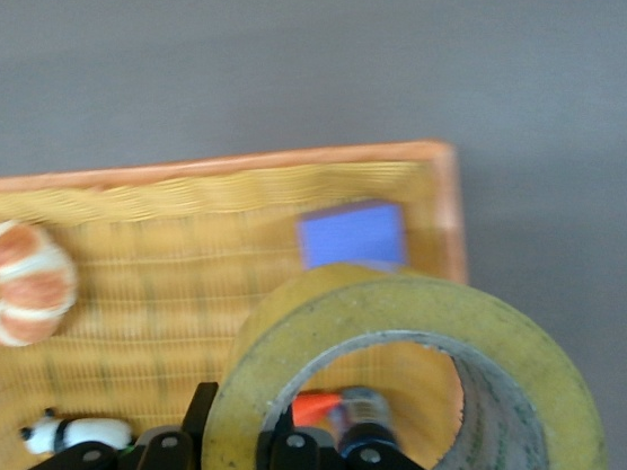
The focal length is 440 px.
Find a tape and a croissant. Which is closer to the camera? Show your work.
Tape: pixel (526, 455), depth: about 12.8 cm
Croissant: pixel (32, 272), depth: about 31.6 cm
Comparison: 12.8 < 31.6
Closer: tape
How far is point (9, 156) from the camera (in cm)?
35.2
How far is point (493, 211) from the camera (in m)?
0.334
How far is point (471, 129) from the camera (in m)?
0.324
